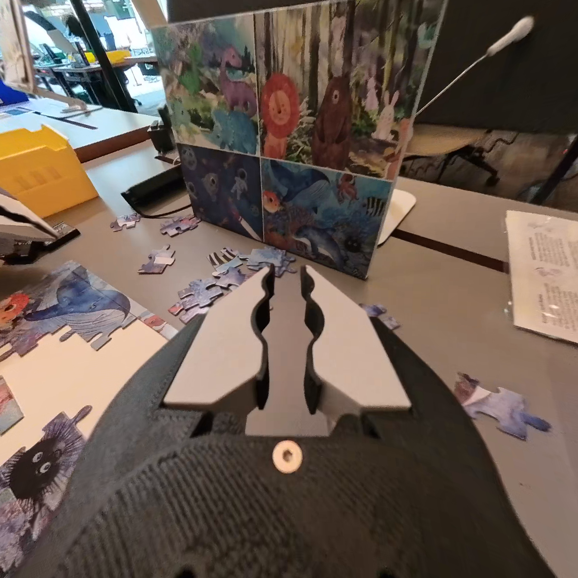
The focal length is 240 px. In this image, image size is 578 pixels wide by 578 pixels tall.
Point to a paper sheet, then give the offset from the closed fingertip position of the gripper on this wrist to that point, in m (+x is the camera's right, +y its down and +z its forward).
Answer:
(544,272), offset (0.284, -0.004, 0.117)

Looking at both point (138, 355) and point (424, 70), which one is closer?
point (424, 70)

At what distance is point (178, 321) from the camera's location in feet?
0.88

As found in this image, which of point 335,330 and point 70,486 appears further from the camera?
point 335,330

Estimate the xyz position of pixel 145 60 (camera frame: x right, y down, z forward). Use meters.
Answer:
(-1.312, -2.092, 2.222)

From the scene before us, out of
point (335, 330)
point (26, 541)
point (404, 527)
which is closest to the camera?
point (404, 527)

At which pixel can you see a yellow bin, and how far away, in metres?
(37, 175), 0.413 metres

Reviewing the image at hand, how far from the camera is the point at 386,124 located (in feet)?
0.64

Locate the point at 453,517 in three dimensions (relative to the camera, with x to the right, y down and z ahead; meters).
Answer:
(0.029, 0.040, 0.042)

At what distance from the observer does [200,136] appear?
0.31 meters

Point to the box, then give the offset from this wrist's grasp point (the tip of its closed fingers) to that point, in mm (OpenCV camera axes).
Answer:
(281,141), offset (-8, -140, 101)

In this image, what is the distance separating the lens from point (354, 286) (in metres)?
0.28

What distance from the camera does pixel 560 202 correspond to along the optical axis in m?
1.54

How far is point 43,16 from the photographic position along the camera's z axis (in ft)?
9.76

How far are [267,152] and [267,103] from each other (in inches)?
1.72

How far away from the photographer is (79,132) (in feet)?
2.47

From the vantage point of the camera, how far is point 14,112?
110.5cm

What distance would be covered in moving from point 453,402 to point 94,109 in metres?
1.44

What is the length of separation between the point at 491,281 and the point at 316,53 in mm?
283

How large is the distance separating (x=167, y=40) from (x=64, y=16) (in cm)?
531.9
